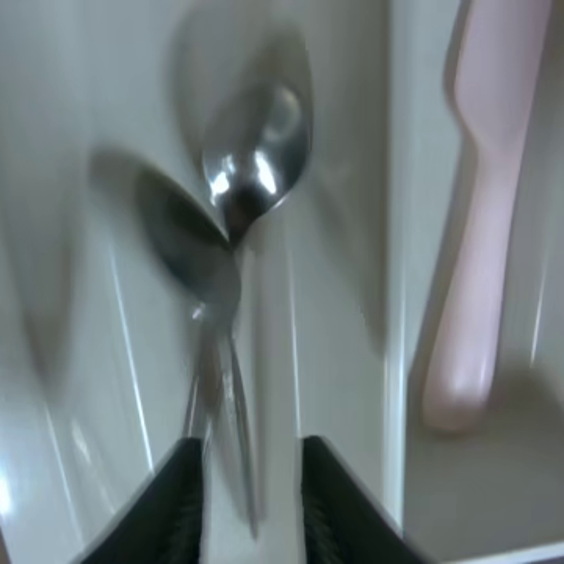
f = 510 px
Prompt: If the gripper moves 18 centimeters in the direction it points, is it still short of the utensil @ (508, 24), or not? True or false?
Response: false

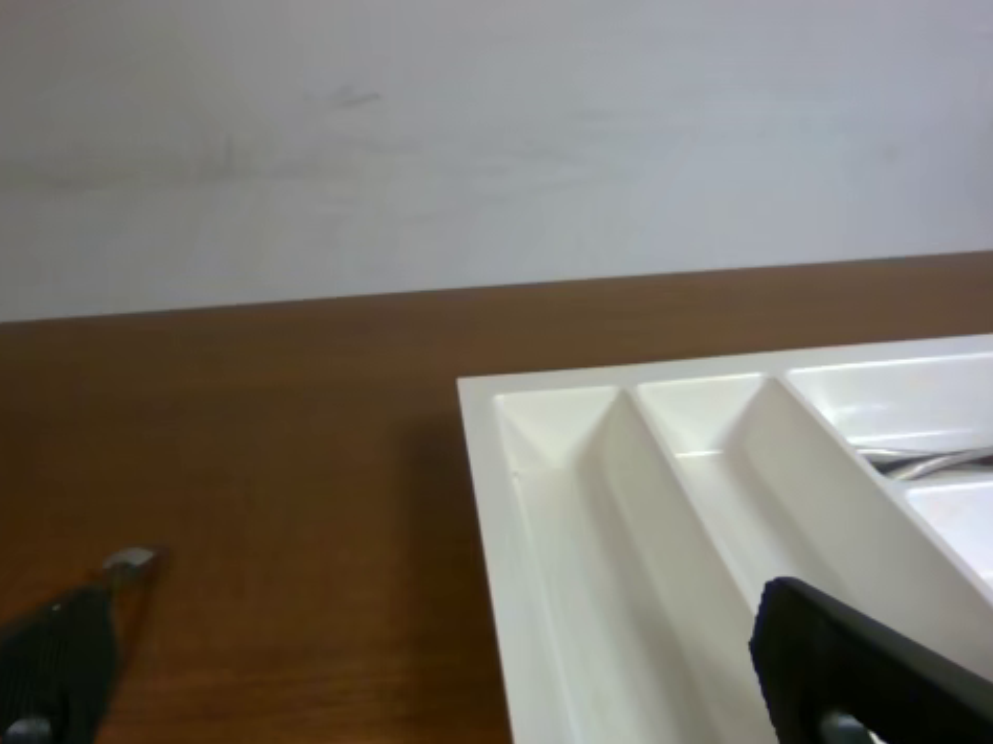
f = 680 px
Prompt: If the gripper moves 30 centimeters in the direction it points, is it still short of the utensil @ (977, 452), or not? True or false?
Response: false

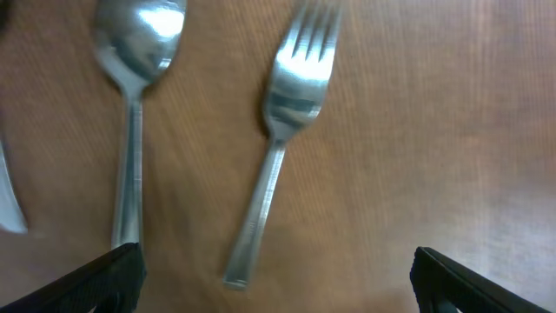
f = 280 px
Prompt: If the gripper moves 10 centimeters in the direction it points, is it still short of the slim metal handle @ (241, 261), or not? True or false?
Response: false

